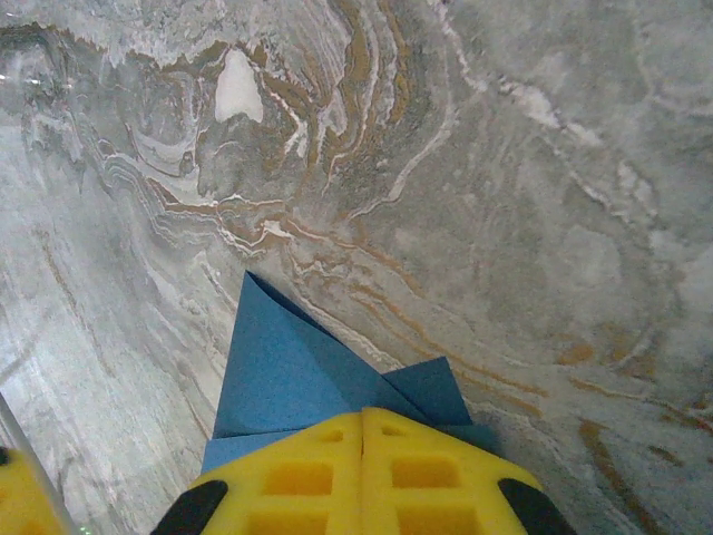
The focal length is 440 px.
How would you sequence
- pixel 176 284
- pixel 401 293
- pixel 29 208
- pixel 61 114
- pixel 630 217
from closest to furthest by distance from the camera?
pixel 630 217, pixel 401 293, pixel 176 284, pixel 61 114, pixel 29 208

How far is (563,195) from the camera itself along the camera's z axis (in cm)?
6.3

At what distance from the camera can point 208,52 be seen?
11.7 centimetres

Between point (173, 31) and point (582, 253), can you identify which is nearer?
point (582, 253)

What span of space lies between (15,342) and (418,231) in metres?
0.433

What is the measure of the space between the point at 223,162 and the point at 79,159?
4.73 inches

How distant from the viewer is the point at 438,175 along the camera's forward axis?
0.249 feet

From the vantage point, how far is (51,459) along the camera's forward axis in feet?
1.123

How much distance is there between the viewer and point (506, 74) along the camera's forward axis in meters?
0.065

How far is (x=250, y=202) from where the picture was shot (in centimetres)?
11.4

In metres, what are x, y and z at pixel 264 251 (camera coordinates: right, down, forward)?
(-0.024, -0.004, 0.113)

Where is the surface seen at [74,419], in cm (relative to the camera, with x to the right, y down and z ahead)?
(-18.2, 9.7, 27.6)

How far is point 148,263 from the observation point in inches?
6.38

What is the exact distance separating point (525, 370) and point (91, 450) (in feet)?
0.921

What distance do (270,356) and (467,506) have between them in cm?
7.0

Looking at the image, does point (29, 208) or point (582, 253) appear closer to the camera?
point (582, 253)

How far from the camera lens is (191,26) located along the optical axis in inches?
4.73

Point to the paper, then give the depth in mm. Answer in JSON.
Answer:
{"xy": [295, 375], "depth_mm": 110}
